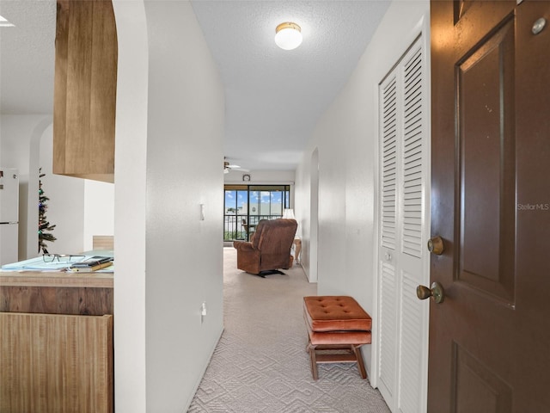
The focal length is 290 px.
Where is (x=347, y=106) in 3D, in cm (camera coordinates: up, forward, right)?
(97, 279, 70)

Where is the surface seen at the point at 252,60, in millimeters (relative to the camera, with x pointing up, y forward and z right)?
(1255, 2486, -196)

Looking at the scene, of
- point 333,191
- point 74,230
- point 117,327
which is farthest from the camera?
point 74,230

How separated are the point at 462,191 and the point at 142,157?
1.22m

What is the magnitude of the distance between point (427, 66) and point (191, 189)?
58.4 inches

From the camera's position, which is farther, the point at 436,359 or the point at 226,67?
the point at 226,67

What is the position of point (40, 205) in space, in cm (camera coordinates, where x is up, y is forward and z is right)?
(2, 454, -368)

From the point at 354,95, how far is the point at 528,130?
210 centimetres

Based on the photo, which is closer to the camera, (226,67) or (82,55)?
(82,55)

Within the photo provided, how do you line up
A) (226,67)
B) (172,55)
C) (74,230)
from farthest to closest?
(74,230)
(226,67)
(172,55)

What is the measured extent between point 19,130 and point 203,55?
370 cm

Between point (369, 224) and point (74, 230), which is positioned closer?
point (369, 224)

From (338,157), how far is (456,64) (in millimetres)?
2148

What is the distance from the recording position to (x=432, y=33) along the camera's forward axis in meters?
1.10

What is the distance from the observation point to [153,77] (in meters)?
1.29

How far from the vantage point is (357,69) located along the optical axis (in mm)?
2500

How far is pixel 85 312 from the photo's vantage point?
4.57 ft

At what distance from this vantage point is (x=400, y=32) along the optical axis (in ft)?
5.38

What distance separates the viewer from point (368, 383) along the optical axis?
2.10m

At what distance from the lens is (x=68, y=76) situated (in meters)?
1.46

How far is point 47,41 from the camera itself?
2.29 m

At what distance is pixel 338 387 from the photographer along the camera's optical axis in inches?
81.0

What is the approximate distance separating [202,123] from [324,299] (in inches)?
68.5
